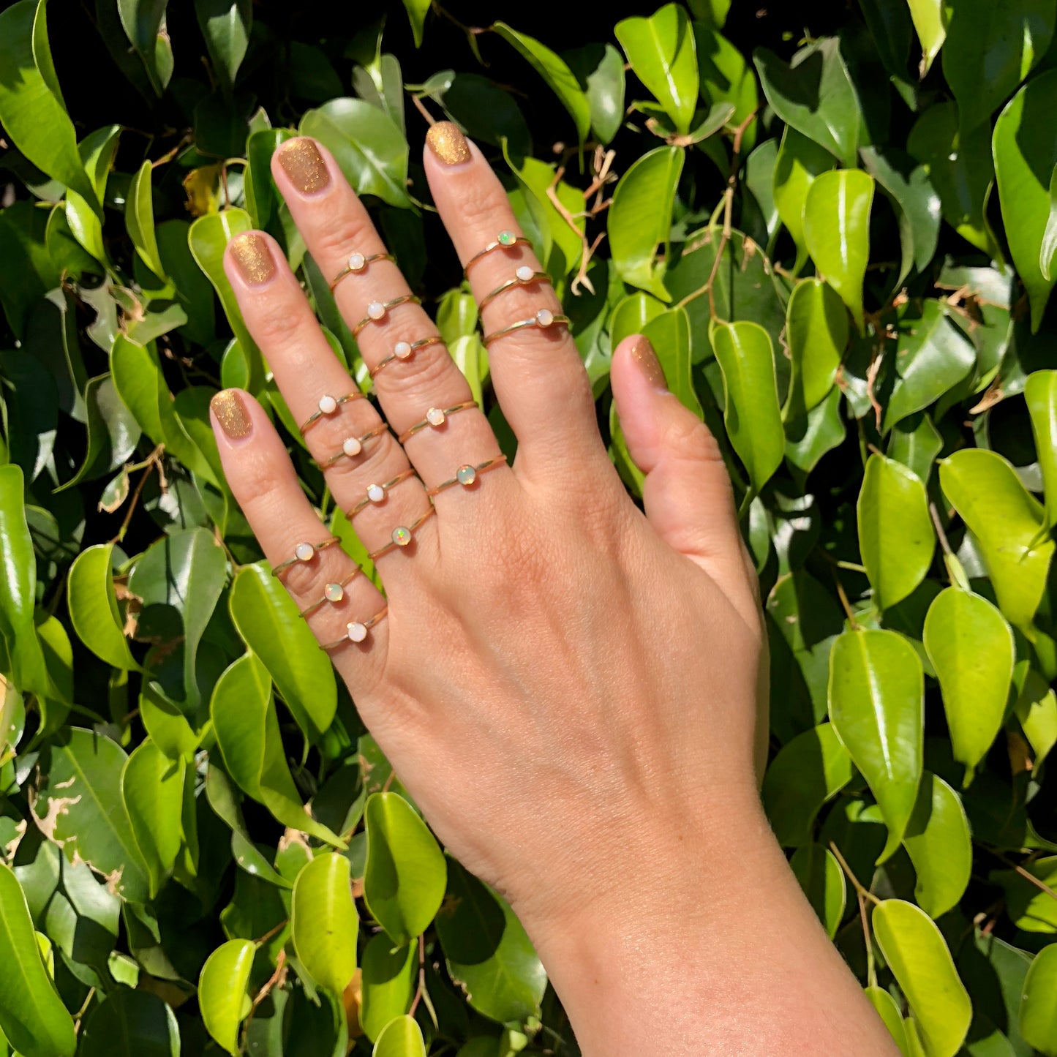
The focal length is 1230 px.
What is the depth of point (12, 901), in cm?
27.8
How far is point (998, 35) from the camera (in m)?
0.256
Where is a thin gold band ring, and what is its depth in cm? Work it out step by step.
Pixel: (436, 418)
Edge pixels: (396, 437), (475, 399)
Apparent size = √((475 - 396)² + (437 - 399)²) = 88 px
True size ≈ 1.9 cm
Distance = focal length · true size / apparent size = 1230 · 1.9 / 88 = 26.6 cm
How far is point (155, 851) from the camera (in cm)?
28.5
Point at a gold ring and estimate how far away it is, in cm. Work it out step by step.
Pixel: (521, 323)
Edge pixels: (481, 339), (568, 316)
Apparent size = √((568 - 481)² + (339 - 316)²) = 90 px
True size ≈ 1.9 cm
Distance = focal length · true size / apparent size = 1230 · 1.9 / 90 = 26.0 cm
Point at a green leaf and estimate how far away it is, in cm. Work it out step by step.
Pixel: (881, 719)
Edge pixels: (866, 632), (897, 845)
Apparent size = √((897 - 866)² + (845 - 632)²) = 215 px
True size ≈ 4.9 cm
Distance = focal length · true size / apparent size = 1230 · 4.9 / 215 = 28.0 cm
